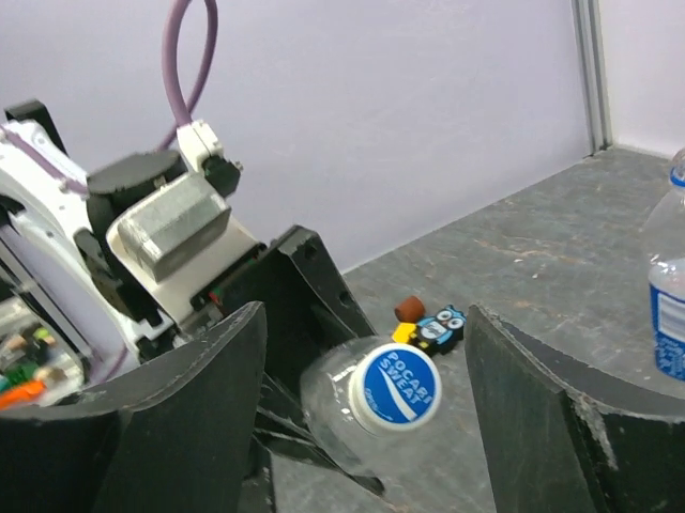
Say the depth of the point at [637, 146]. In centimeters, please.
Around 79.4 cm
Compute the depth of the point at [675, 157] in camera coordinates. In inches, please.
Around 10.1 in
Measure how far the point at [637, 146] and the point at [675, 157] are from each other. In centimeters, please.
Around 64.8 cm
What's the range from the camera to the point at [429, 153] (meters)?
Around 0.817 m
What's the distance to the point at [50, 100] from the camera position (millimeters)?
Around 665 mm
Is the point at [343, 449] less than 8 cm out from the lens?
No
